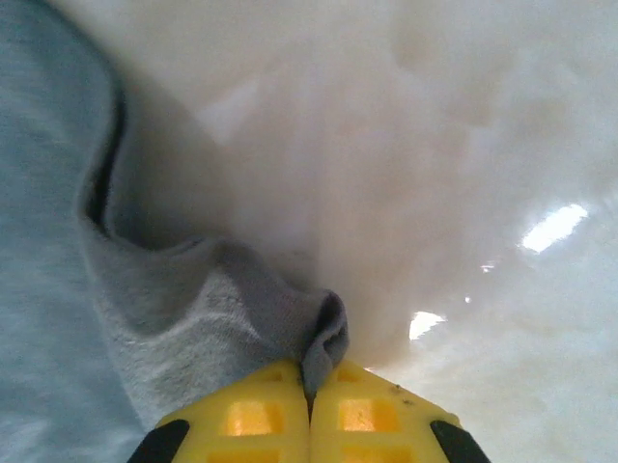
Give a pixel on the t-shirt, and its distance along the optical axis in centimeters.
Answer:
(222, 299), 8.7 centimeters

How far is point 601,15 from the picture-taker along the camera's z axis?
0.210 feet

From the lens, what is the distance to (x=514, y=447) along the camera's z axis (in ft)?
0.323

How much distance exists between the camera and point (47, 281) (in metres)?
0.099

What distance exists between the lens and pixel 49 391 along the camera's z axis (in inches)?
4.43

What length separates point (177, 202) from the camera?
87 millimetres

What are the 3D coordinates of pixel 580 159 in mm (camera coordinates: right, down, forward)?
(52, -15, 72)

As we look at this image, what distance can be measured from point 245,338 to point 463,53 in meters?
0.074

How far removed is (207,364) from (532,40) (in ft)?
0.316

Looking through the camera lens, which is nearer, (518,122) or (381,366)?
(518,122)

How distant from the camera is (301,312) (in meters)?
0.085

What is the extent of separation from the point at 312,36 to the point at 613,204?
67mm

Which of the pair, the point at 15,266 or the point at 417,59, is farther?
the point at 15,266

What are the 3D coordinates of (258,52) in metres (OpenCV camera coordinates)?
(-0.010, -0.036, 0.073)

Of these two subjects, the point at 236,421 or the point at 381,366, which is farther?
the point at 381,366

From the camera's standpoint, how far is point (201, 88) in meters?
0.077

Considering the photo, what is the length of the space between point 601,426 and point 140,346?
0.377ft

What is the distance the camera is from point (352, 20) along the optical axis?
0.069 meters
